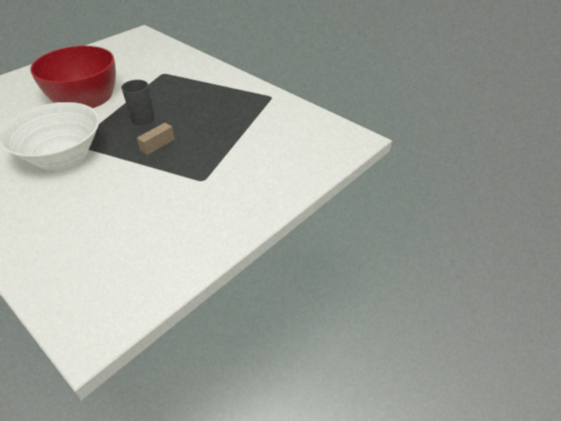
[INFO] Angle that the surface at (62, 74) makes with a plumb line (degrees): 20 degrees
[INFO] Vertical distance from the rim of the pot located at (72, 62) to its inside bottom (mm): 75 millimetres
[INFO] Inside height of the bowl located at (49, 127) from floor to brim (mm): 63 millimetres
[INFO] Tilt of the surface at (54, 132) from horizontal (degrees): 57 degrees
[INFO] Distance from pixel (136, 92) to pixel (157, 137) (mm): 104 millimetres
